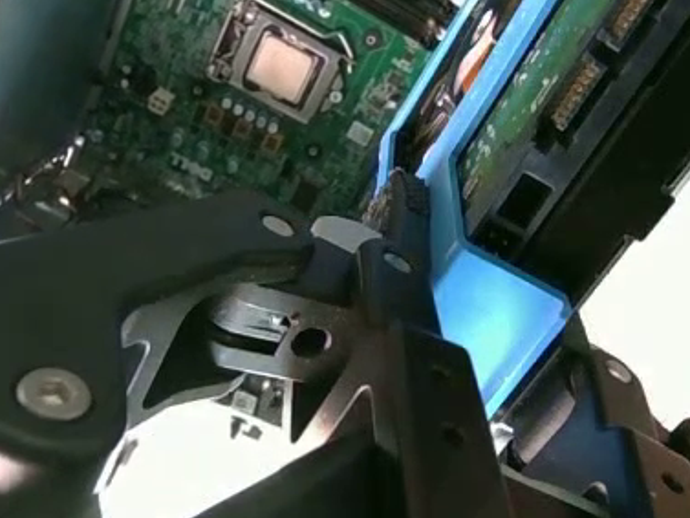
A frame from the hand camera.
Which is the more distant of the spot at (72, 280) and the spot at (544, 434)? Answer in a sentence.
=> Between the spot at (72, 280) and the spot at (544, 434), the one lying at greater depth is the spot at (544, 434).
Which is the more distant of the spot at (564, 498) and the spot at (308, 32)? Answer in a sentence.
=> Between the spot at (564, 498) and the spot at (308, 32), the one lying at greater depth is the spot at (308, 32).
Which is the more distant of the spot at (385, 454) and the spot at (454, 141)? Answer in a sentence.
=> Between the spot at (385, 454) and the spot at (454, 141), the one lying at greater depth is the spot at (454, 141).
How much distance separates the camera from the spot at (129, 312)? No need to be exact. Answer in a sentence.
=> By my estimate, the spot at (129, 312) is 8 cm from the camera.
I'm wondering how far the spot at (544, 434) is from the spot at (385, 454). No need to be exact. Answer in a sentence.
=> The straight-line distance between the spot at (385, 454) and the spot at (544, 434) is 5 cm.
